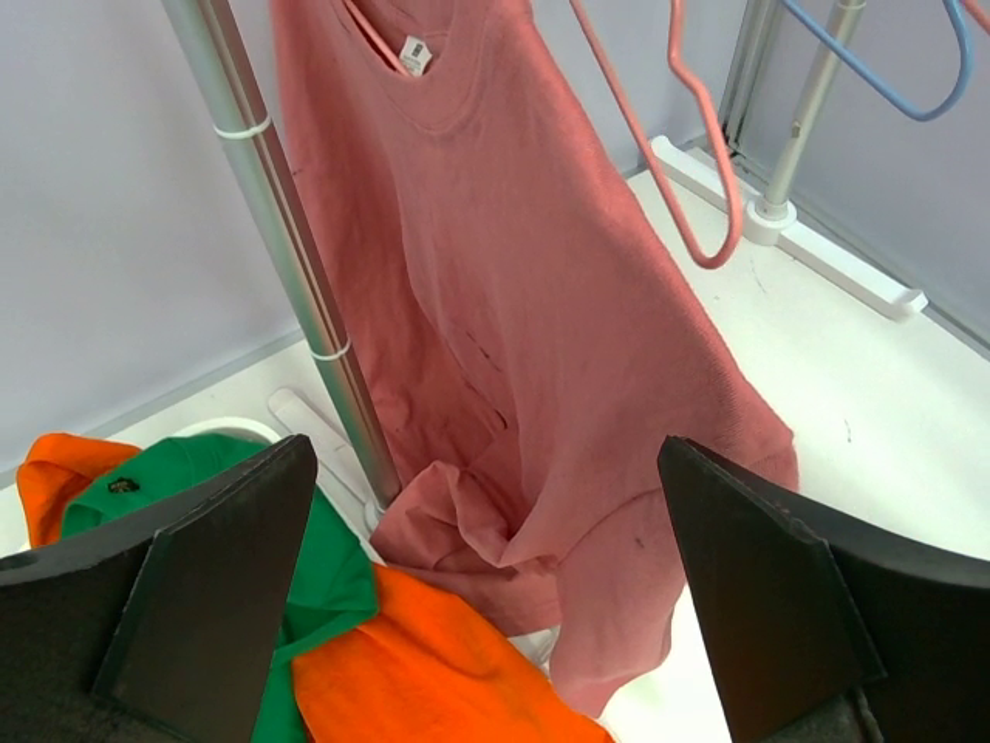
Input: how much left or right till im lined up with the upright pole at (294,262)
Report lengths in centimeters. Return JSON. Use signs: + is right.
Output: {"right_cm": -9.2}
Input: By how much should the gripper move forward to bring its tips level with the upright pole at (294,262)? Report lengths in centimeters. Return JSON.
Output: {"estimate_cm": 13.6}
